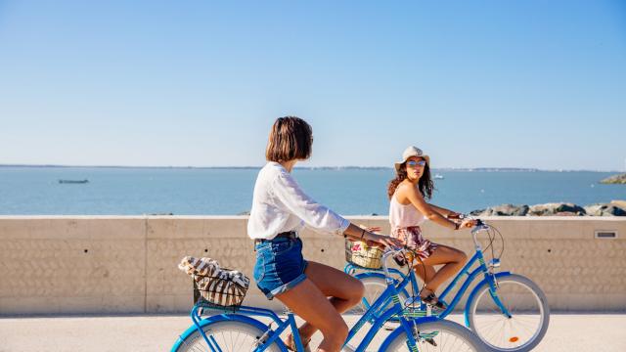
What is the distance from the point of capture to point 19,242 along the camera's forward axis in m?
6.92

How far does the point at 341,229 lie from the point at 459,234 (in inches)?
166

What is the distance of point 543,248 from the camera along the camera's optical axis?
24.0 feet

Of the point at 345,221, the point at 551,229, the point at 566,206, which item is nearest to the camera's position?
the point at 345,221

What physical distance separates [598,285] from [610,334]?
1.23 meters

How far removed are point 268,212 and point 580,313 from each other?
5168 mm

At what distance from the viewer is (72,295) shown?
6.96 meters

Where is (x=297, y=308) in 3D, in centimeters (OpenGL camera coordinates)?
(-8, -70, -340)

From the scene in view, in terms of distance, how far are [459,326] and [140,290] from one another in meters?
4.39

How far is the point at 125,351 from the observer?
18.0ft

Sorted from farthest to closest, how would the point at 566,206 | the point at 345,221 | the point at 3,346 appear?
the point at 566,206 > the point at 3,346 > the point at 345,221

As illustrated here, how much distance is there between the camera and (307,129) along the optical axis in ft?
11.4

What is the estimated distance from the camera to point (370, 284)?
5477mm

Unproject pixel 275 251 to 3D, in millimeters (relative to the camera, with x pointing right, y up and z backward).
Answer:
(-196, -395, -3363)

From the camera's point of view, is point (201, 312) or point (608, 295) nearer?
point (201, 312)

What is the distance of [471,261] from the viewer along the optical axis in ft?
17.4

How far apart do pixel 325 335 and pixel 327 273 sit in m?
0.35

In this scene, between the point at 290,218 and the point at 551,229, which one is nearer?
the point at 290,218

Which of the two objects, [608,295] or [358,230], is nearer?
[358,230]

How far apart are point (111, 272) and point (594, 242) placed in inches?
214

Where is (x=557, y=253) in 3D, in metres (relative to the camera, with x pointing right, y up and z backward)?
(2.77, -0.88, -7.33)

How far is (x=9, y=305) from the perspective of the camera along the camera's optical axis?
22.6 ft

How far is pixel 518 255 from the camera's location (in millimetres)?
7309
